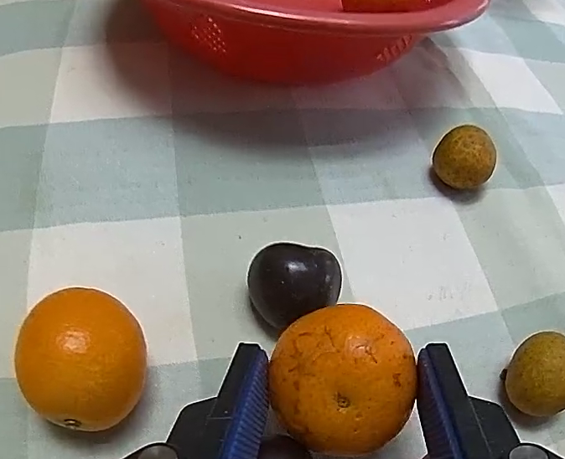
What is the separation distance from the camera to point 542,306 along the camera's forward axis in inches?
7.06

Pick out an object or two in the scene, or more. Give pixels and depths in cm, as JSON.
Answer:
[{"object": "dark plum", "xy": [292, 283], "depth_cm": 15.0}, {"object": "red bowl", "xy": [442, 19], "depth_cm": 18.1}]

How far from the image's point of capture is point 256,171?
0.20m

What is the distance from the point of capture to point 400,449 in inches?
5.57

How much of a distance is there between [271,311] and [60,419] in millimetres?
68

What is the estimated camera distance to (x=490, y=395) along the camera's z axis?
0.508ft

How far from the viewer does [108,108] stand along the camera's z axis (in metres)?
0.21

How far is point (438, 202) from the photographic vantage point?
0.20 m

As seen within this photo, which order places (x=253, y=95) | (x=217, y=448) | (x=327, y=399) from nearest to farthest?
(x=217, y=448), (x=327, y=399), (x=253, y=95)

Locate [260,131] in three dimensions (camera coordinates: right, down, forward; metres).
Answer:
(-0.010, -0.040, 0.212)

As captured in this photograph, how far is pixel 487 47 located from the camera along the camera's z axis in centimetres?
28.9

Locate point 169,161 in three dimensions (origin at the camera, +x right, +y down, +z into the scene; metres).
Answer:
(-0.044, -0.026, 0.196)

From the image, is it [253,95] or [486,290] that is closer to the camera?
[486,290]

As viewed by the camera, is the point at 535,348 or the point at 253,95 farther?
the point at 253,95

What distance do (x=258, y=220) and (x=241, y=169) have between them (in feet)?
0.08

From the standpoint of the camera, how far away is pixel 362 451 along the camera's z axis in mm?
118

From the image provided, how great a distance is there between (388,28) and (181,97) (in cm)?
9.5

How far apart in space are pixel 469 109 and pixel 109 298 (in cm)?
19.8
